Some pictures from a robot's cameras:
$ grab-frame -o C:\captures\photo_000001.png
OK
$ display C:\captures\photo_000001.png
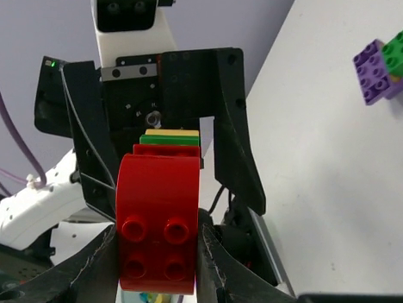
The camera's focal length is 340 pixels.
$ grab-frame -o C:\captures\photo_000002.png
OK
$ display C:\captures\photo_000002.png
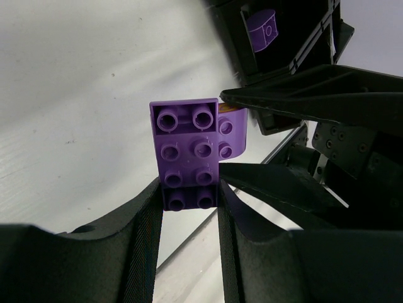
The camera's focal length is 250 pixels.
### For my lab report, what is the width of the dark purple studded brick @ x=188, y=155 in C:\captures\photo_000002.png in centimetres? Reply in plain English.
Close to 3.0 cm.

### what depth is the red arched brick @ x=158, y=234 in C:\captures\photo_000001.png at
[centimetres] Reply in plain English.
13.4 cm, roughly.

